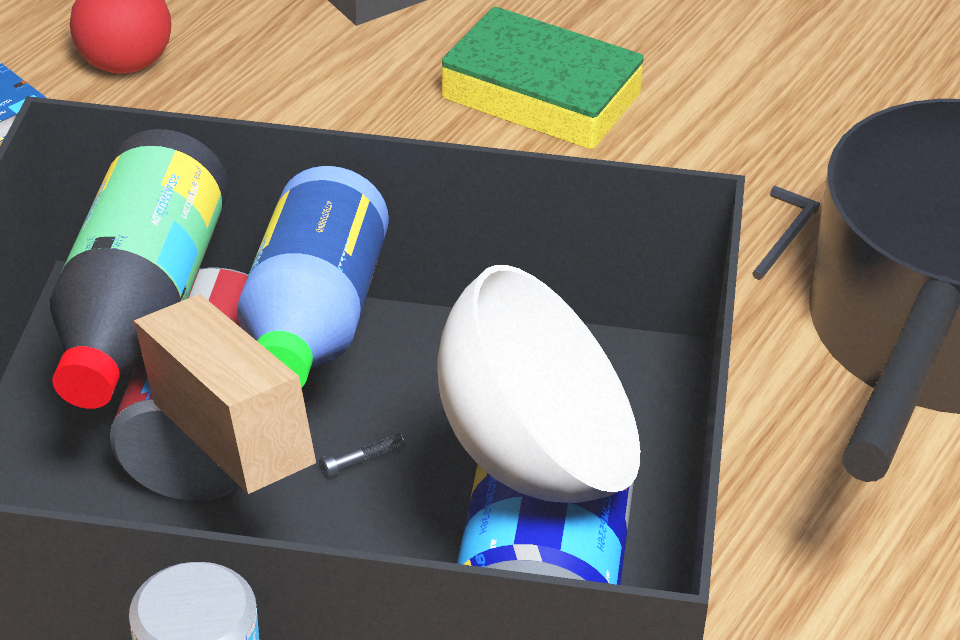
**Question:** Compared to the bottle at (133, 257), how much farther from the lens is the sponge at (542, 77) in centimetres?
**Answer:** 28.4 centimetres

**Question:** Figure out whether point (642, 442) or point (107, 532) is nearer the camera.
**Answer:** point (107, 532)

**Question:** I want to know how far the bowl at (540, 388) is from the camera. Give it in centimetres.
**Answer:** 99.7 centimetres

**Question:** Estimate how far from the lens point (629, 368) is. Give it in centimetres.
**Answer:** 114.6 centimetres

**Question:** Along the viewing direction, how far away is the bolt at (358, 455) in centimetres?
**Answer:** 107.8 centimetres

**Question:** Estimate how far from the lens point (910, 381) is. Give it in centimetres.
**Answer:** 98.6 centimetres

